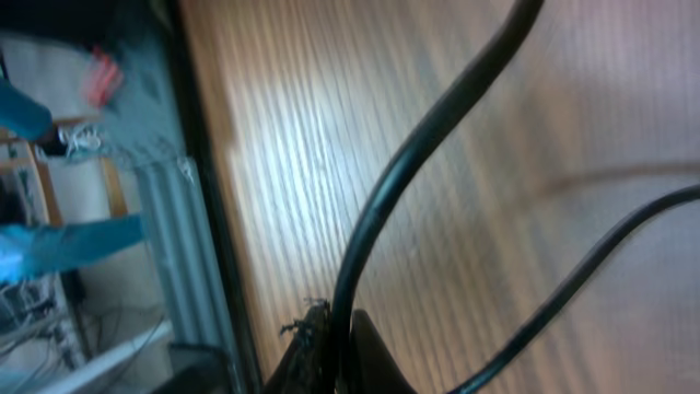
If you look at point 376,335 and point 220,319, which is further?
point 220,319

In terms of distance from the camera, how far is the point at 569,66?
0.495 feet

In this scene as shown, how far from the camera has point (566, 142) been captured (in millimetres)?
156

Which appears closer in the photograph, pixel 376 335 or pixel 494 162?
pixel 376 335

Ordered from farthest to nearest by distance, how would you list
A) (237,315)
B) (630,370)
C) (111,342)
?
(111,342)
(237,315)
(630,370)

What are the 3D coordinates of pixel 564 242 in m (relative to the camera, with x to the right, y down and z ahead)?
(0.100, 0.022, 0.162)

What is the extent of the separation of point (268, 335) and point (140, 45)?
0.677 ft

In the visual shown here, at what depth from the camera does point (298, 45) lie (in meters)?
0.202

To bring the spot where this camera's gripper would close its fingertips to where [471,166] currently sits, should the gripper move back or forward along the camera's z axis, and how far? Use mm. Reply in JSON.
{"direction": "forward", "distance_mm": 79}

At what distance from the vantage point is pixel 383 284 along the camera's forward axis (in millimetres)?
203

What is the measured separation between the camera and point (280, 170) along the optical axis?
0.221 metres

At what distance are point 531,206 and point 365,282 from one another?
9.8 centimetres

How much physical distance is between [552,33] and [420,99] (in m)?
0.062

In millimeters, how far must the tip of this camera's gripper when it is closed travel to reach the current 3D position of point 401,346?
126

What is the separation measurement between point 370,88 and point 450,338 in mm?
142

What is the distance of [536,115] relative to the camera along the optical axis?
6.25 inches

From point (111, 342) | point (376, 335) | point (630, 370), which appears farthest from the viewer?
point (111, 342)

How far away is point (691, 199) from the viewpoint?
5.54 inches

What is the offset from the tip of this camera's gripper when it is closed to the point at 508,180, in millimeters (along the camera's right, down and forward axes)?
(77, -42, 73)

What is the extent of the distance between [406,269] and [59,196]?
1606 millimetres

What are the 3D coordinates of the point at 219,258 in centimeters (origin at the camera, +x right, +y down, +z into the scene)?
(-8.5, 4.2, 23.7)

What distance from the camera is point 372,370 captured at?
0.199 ft

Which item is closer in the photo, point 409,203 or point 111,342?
point 409,203

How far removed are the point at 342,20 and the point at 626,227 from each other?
0.167 m

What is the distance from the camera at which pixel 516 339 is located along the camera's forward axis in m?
0.177

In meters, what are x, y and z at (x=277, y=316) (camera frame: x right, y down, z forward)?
(-0.047, 0.082, 0.240)

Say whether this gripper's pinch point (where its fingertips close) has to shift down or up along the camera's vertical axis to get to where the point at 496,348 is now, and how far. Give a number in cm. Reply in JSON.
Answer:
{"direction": "down", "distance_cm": 4.4}
